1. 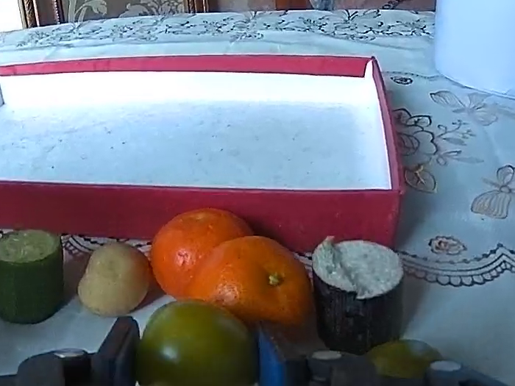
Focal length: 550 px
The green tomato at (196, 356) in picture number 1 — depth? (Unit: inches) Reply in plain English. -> It's about 4.8 inches away.
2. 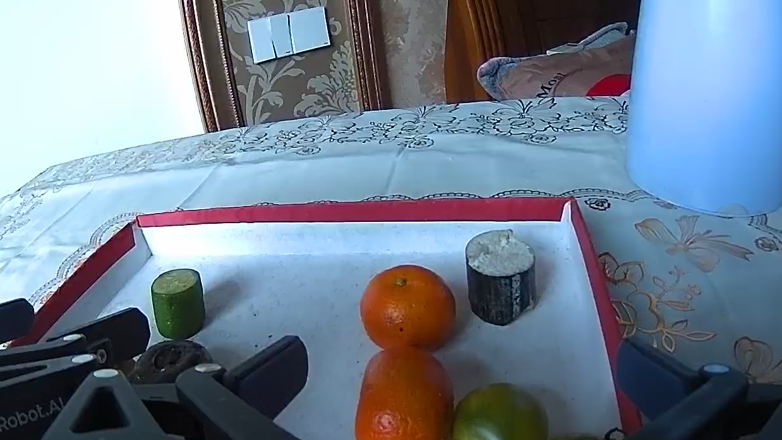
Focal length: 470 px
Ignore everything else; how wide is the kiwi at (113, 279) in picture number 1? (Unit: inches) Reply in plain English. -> I'd put it at 1.1 inches.
